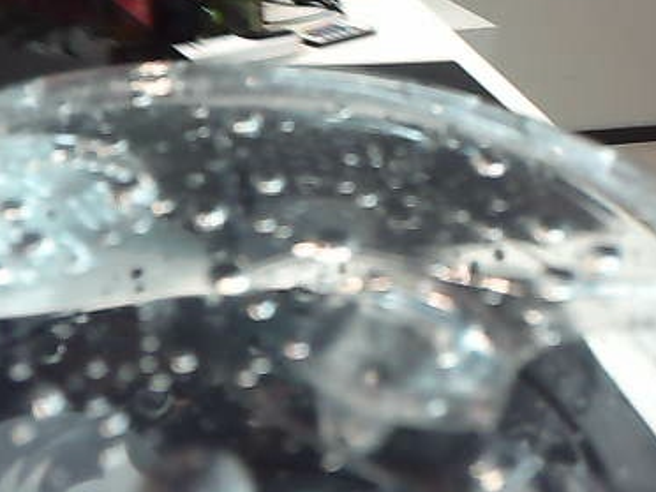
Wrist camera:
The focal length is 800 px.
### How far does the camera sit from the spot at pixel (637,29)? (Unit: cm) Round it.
about 234 cm

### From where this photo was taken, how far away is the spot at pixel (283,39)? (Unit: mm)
about 737 mm

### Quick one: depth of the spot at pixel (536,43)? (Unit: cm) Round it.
about 229 cm

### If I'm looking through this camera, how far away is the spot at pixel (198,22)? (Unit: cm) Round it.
about 71 cm

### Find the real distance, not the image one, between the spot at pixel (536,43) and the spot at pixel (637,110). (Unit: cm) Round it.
about 45 cm

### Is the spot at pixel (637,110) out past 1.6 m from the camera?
yep

